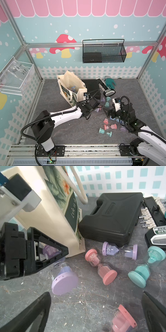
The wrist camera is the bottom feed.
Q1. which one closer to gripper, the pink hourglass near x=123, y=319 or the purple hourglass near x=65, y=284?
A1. the purple hourglass

